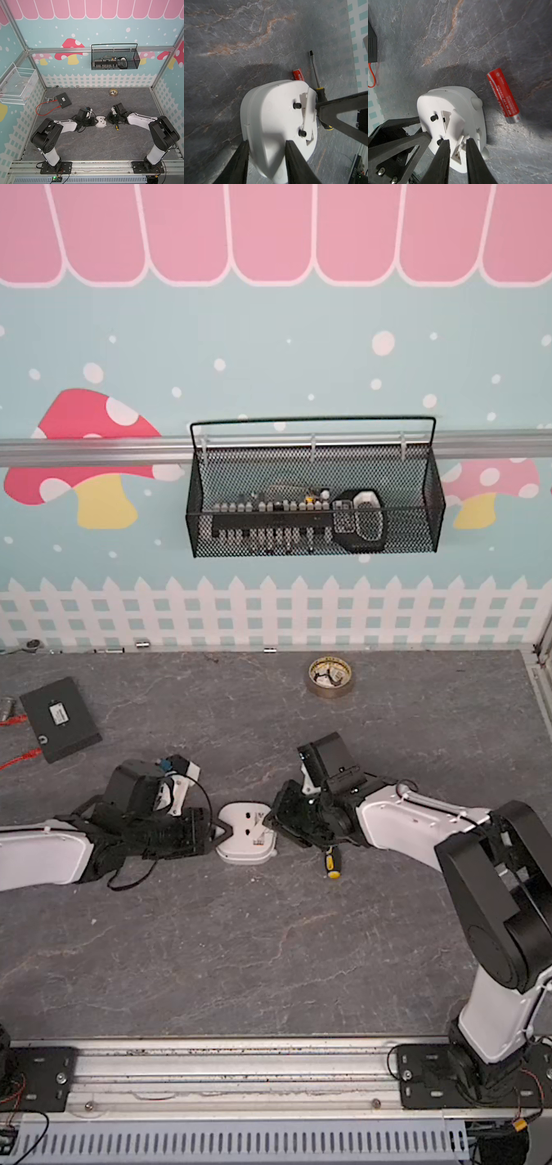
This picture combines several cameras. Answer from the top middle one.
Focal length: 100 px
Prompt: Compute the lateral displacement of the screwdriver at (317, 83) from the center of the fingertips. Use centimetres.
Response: 11.1 centimetres right.

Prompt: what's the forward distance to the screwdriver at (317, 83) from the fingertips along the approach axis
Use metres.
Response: 0.138 metres.

